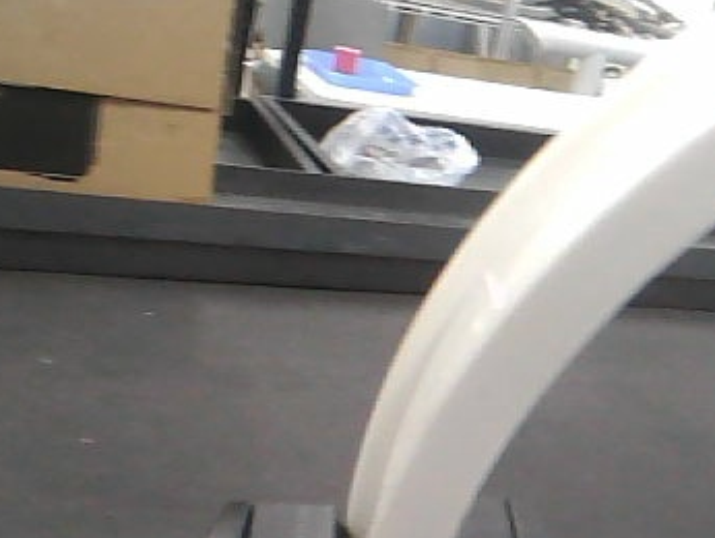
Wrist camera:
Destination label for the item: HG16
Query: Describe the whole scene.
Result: A large, glossy white curved object rises from dark gripper parts at the bottom edge, in front of a dark grey surface. Behind it are a cardboard box with a dark opening on the left and a crumpled clear plastic bag near black rails. Further back, a small red object sits on something flat and blue, with a cluttered, bright area beyond.
Query: Let me know the depth of the PVC pipe at pixel <527, 261>. I need it in cm.
Result: 8.7 centimeters
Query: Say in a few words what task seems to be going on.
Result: Gripping or handling a curved white object.
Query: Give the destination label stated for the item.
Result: The destination label is HG16.
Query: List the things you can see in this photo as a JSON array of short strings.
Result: ["curved white object", "dark gripper parts", "dark grey surface", "cardboard box", "clear plastic bag", "flat blue object", "small red object", "black dividers or rails"]
